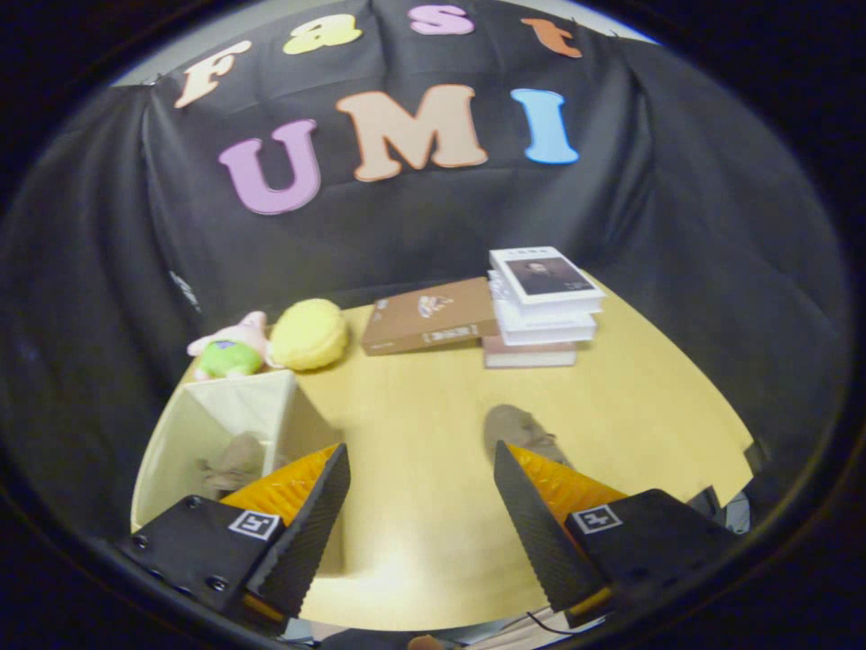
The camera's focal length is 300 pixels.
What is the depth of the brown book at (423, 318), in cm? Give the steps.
True size ≈ 26.4 cm
Edge pixels: (364, 331), (491, 305)
Apparent size = √((491 − 364)² + (331 − 305)²) = 130 px
Distance from the camera = focal length × true size / apparent size = 300 × 26.4 / 130 = 60.9 cm
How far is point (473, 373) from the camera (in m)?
0.527
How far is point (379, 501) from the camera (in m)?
0.334
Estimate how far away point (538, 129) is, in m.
0.608
